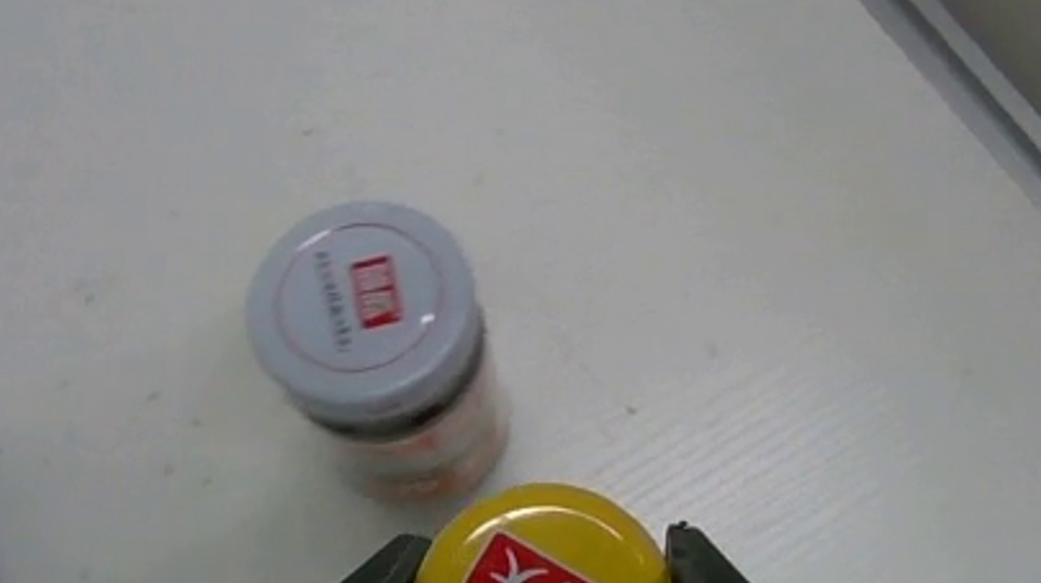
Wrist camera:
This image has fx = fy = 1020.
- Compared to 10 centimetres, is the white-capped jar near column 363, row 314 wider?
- nope
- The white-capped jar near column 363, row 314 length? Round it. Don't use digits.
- nine centimetres
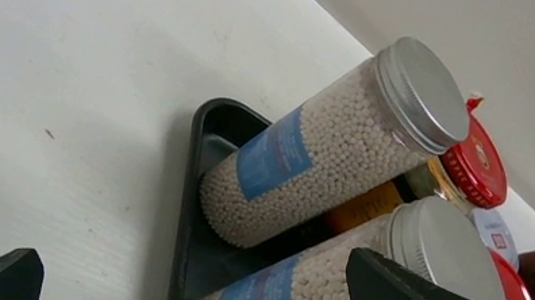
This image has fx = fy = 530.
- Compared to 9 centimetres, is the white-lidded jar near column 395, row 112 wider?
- nope
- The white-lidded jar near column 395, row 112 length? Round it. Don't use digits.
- sixteen centimetres
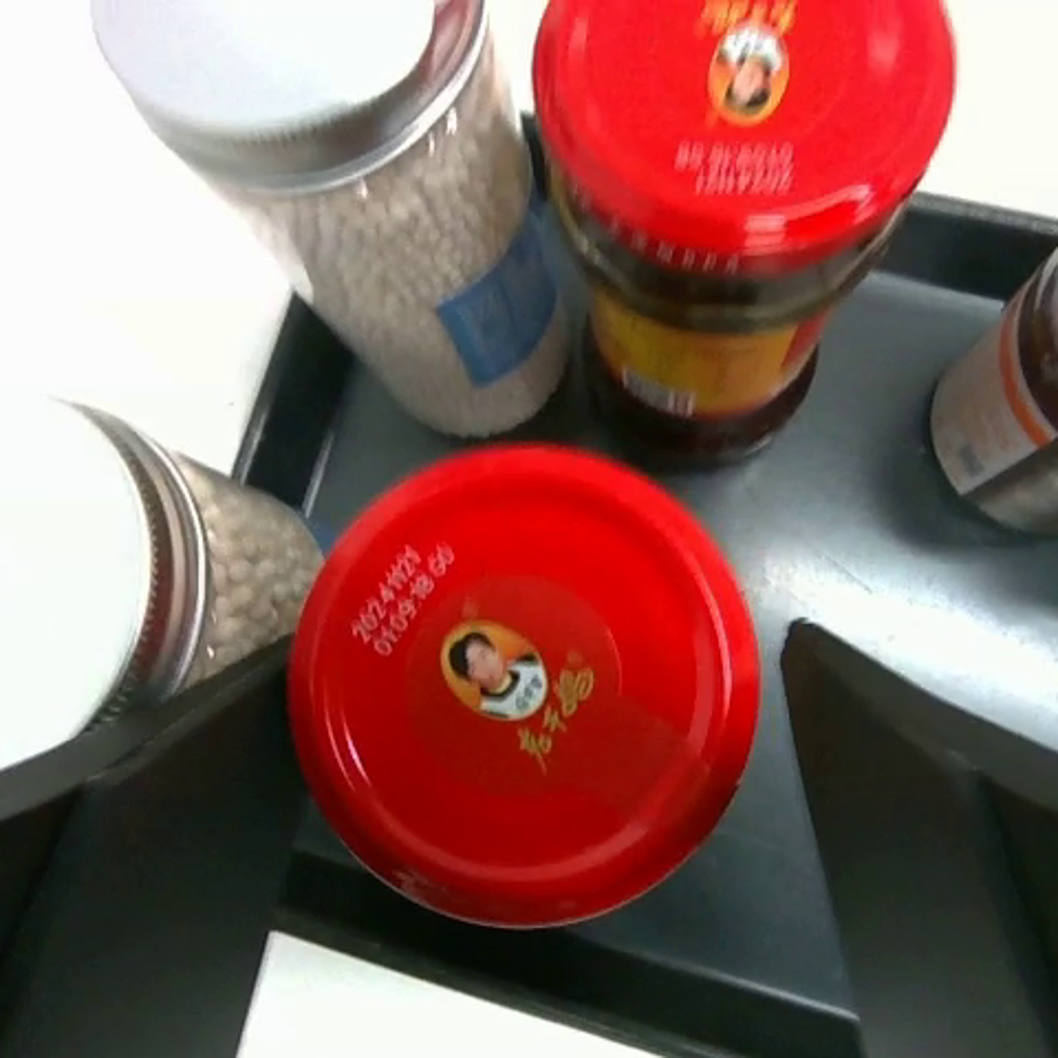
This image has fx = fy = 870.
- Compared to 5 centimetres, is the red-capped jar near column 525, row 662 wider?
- yep
